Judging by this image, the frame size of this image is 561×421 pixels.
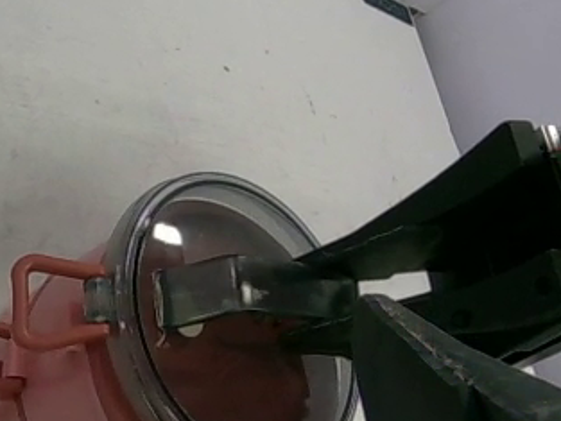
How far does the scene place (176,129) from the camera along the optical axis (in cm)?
56.1

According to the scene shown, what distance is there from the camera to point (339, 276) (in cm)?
31.1

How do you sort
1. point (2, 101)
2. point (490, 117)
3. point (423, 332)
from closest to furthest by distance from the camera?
point (423, 332) → point (2, 101) → point (490, 117)

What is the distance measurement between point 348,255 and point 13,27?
1.049 feet

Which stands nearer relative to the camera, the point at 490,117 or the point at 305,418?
the point at 305,418

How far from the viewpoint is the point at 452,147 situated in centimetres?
90.6

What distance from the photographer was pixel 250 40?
687mm

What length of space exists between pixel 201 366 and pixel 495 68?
770 mm

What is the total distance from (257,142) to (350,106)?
176mm

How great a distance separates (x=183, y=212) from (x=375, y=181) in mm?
454

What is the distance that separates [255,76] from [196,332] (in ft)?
1.39

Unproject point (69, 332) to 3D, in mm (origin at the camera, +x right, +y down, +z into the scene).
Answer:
(-82, 47, 264)

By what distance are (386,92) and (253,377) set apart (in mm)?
593

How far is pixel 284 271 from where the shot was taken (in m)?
0.29

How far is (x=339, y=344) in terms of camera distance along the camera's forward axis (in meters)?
0.30

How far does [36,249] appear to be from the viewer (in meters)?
0.42

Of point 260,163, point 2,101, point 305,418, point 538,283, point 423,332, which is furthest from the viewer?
point 260,163

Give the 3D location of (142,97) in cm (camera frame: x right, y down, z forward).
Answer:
(-10.9, -8.9, 54.7)

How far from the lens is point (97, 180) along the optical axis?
48.3cm

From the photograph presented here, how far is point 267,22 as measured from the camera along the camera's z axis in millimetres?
721

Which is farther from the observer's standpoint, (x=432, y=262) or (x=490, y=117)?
(x=490, y=117)

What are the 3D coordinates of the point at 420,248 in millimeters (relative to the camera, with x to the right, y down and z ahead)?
(57, 16, 303)
